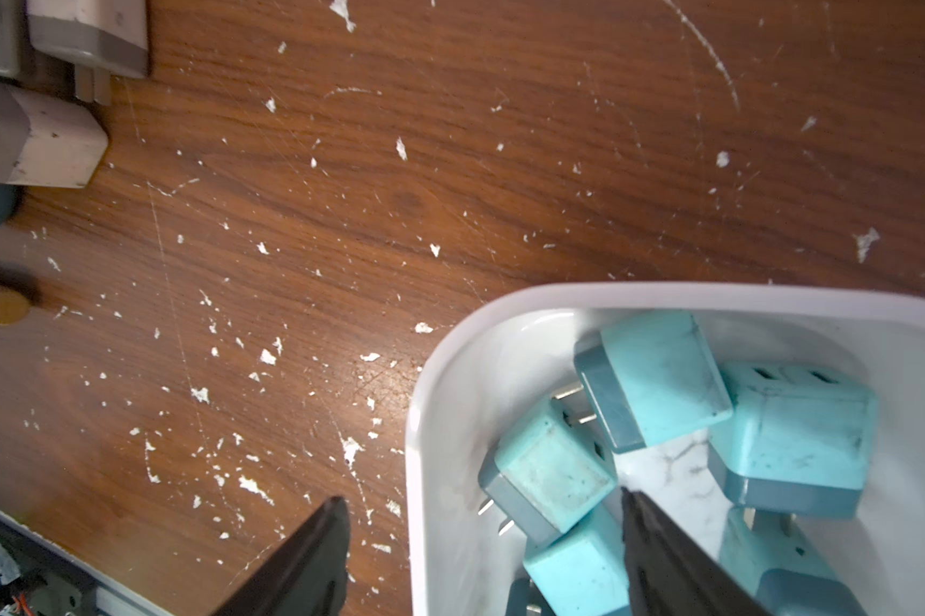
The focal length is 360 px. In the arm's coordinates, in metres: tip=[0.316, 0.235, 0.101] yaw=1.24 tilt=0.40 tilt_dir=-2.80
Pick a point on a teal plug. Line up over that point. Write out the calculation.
Teal plug: at (791, 450)
Going straight down, the gripper lands at: (509, 400)
Offset right in the image ≈ 0.099 m
Offset up in the image ≈ 0.003 m
Image right, in the arm's axes = (cos(yaw), sin(yaw)) = (cos(1.24), sin(1.24)) = (0.325, 0.946)
Image up, in the arm's axes = (-sin(yaw), cos(yaw)) = (-0.946, 0.325)
Move = offset right × image right + offset up × image up = 0.099 × (0.325, 0.946) + 0.003 × (-0.946, 0.325) = (0.029, 0.095) m
Target = tip + move = (0.316, 0.235) + (0.029, 0.095) = (0.345, 0.330) m
Length of the move = √(0.029² + 0.095²) = 0.099 m
Lined up before moving (within 0.02 m)? 0.099 ≥ 0.02, so no
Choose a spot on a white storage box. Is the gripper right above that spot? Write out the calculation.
White storage box: at (841, 341)
Going straight down, the gripper lands at: (509, 400)
Offset right in the image ≈ 0.124 m
Offset up in the image ≈ 0.035 m
Image right, in the arm's axes = (cos(yaw), sin(yaw)) = (cos(1.24), sin(1.24)) = (0.325, 0.946)
Image up, in the arm's axes = (-sin(yaw), cos(yaw)) = (-0.946, 0.325)
Move = offset right × image right + offset up × image up = 0.124 × (0.325, 0.946) + 0.035 × (-0.946, 0.325) = (0.007, 0.129) m
Target = tip + move = (0.316, 0.235) + (0.007, 0.129) = (0.323, 0.364) m
Length of the move = √(0.007² + 0.129²) = 0.129 m
Lined up (within 0.02 m)? 0.129 ≥ 0.02, so no
